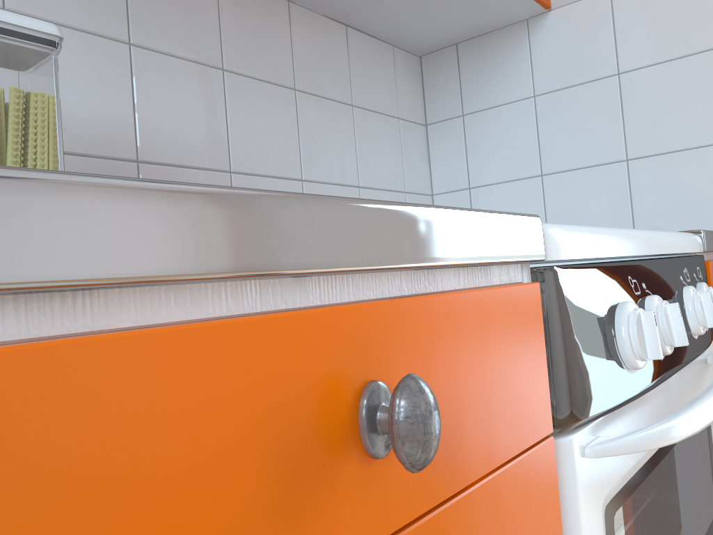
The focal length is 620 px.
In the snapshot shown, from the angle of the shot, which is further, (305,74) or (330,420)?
(305,74)

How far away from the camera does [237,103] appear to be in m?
1.13

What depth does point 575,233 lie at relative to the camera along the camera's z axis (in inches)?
19.5

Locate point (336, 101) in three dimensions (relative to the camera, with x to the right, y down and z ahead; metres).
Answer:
(0.00, -0.35, 1.36)

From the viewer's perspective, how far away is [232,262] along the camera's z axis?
22 centimetres

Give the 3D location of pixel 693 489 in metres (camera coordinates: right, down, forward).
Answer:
(0.43, 0.27, 0.74)

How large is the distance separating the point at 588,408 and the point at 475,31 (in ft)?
4.09

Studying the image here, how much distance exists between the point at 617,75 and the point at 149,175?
1.00 meters

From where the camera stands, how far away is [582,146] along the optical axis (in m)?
1.38

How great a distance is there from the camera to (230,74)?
44.2 inches

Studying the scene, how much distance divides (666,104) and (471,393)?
117cm

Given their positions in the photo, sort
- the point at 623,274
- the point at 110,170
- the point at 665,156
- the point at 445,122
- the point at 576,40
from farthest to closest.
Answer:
the point at 445,122, the point at 576,40, the point at 665,156, the point at 110,170, the point at 623,274

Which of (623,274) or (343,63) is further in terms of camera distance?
(343,63)

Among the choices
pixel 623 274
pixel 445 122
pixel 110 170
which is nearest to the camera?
pixel 623 274

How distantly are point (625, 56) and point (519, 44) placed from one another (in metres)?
0.25

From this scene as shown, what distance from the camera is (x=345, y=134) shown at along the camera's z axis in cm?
137

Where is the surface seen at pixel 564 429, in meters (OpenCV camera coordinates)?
(0.16, 0.12, 0.44)

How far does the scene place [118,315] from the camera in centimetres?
20

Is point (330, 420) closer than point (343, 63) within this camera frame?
Yes

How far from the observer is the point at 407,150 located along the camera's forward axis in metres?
1.56

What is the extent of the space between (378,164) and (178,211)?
1.28 metres

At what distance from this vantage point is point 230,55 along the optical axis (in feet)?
3.69

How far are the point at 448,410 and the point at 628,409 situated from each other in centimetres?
32
